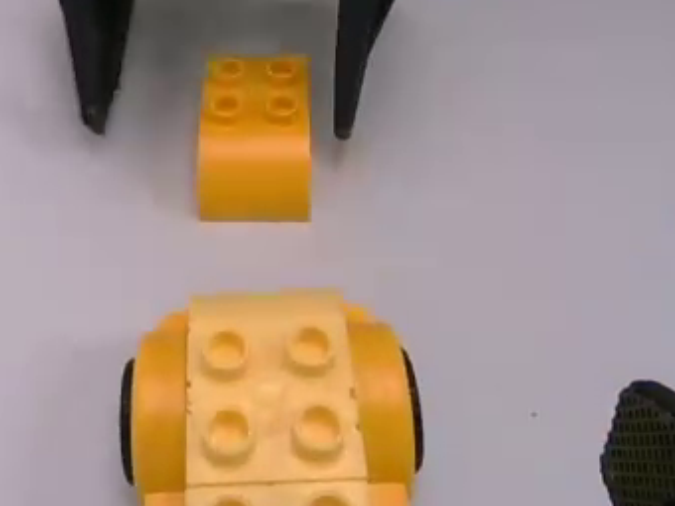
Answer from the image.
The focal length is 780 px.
How much lateral travel brings the tool tip in line with the yellow block at (253,122) (metres)?
Right: 0.005 m

How far does the arm still need to advance before the fingertips are even with the yellow block at (253,122)?
(1) 0.456 m
(2) 0.131 m
(3) 0.244 m
2

